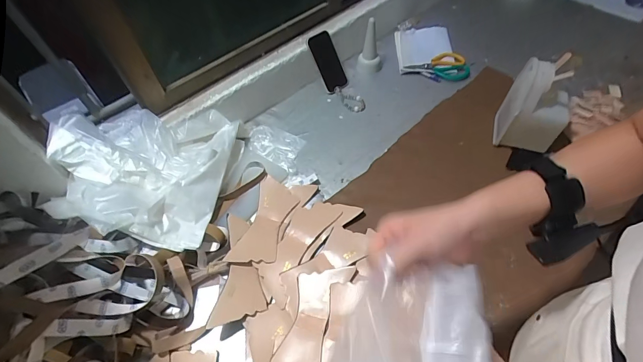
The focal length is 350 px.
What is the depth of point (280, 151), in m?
0.88
